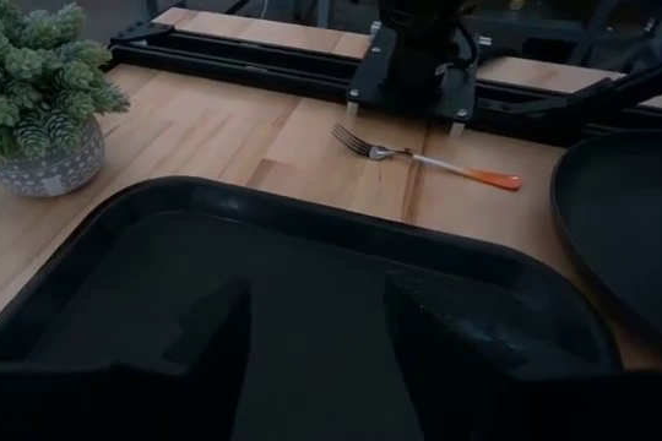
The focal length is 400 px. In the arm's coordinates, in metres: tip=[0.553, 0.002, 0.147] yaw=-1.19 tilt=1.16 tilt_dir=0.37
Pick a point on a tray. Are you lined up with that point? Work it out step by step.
Tray: pixel (299, 305)
Spot straight below the gripper: below the image
Gap right in the image ≈ -0.001 m
Gap up in the image ≈ 0.094 m
Image right, in the arm's axes = (cos(yaw), sin(yaw)) = (cos(-1.19), sin(-1.19)) = (0.372, -0.928)
Image up, in the arm's axes = (-sin(yaw), cos(yaw)) = (0.928, 0.372)
Move = gap right * image right + gap up * image up = -0.001 * (0.372, -0.928) + 0.094 * (0.928, 0.372) = (0.087, 0.036) m
Target = tip + move = (0.553, 0.002) + (0.087, 0.036) = (0.640, 0.038) m
Length of the move = sqrt(0.087^2 + 0.036^2) = 0.094 m
Lined up (within 0.02 m)? 0.094 >= 0.02, so no
